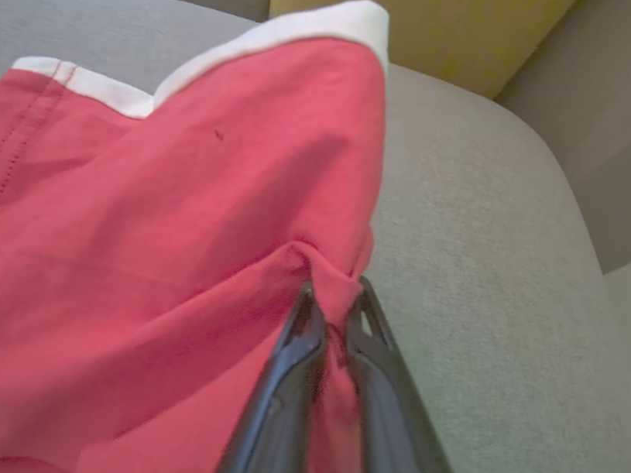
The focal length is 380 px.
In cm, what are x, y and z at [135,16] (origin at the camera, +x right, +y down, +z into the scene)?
(-13.0, -15.9, 28.4)

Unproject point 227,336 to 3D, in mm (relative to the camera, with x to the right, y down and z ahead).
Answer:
(-29, 33, 124)

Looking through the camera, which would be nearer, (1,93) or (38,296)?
(38,296)

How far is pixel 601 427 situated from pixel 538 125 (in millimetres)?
344

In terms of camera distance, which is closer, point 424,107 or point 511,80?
point 424,107

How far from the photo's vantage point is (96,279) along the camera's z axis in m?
0.14

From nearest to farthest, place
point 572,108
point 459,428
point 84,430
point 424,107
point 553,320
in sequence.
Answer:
point 84,430 → point 459,428 → point 553,320 → point 424,107 → point 572,108

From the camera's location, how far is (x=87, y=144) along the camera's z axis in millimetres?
191

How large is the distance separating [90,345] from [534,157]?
1.268 feet

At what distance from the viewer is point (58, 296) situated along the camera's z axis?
13.9cm

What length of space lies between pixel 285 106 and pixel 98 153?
10.6 centimetres

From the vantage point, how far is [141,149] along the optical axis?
0.16 meters

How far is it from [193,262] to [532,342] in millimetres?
221

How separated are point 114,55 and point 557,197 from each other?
37.0 centimetres

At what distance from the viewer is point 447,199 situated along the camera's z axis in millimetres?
279

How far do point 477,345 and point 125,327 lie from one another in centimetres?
19.0

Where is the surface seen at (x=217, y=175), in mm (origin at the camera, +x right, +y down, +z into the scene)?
(-37, -23, 147)

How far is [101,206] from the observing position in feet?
0.47

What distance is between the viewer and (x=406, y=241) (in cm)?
24.3

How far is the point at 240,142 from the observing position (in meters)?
0.15

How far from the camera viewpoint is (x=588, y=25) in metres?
0.39

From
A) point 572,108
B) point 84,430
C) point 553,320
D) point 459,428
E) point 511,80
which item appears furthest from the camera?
point 511,80
